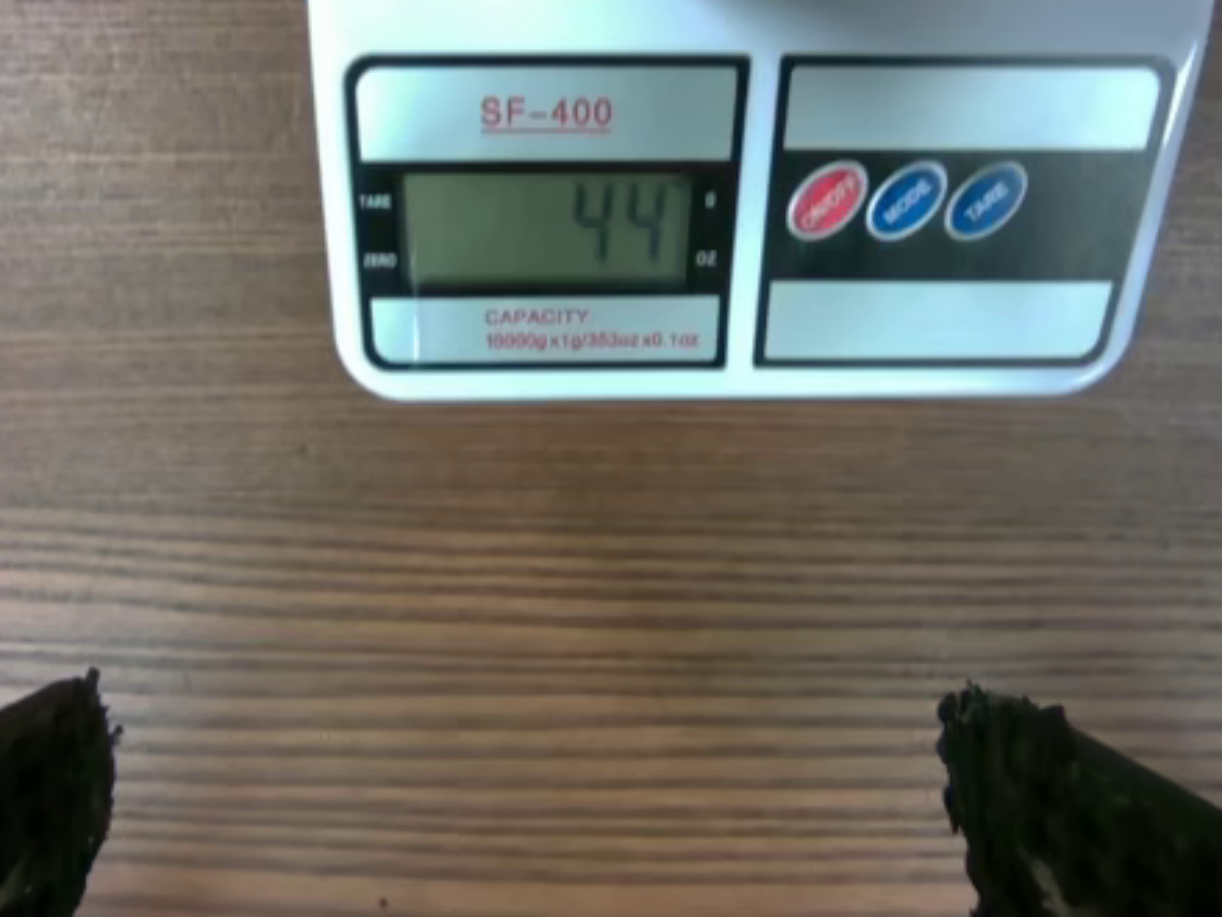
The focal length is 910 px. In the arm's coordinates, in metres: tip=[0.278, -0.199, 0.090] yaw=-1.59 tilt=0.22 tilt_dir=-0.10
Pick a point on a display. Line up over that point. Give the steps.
Display: pixel (526, 232)
Where the gripper would land: (538, 464)
Offset right in the picture ≈ -0.002 m
Offset up in the picture ≈ 0.049 m
Picture right, in the arm's axes = (cos(yaw), sin(yaw)) = (cos(-1.59), sin(-1.59)) = (-0.019, -1.000)
Picture up, in the arm's axes = (-sin(yaw), cos(yaw)) = (1.000, -0.019)
Move = offset right · picture right + offset up · picture up = -0.002 · (-0.019, -1.000) + 0.049 · (1.000, -0.019) = (0.049, 0.001) m
New position = tip + move = (0.278, -0.199) + (0.049, 0.001) = (0.327, -0.198) m
Length of the move = √(0.049² + 0.001²) = 0.049 m
Lined up before the move (within 0.02 m)? 0.049 ≥ 0.02, so no
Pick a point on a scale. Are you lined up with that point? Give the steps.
Scale: pixel (723, 176)
Where the gripper would land: (538, 464)
Offset right in the picture ≈ 0.032 m
Offset up in the picture ≈ 0.059 m
Picture right, in the arm's axes = (cos(yaw), sin(yaw)) = (cos(-1.59), sin(-1.59)) = (-0.019, -1.000)
Picture up, in the arm's axes = (-sin(yaw), cos(yaw)) = (1.000, -0.019)
Move = offset right · picture right + offset up · picture up = 0.032 · (-0.019, -1.000) + 0.059 · (1.000, -0.019) = (0.058, -0.033) m
New position = tip + move = (0.278, -0.199) + (0.058, -0.033) = (0.336, -0.232) m
Length of the move = √(0.058² + (-0.033)²) = 0.067 m
Lined up (within 0.02 m)? 0.067 ≥ 0.02, so no
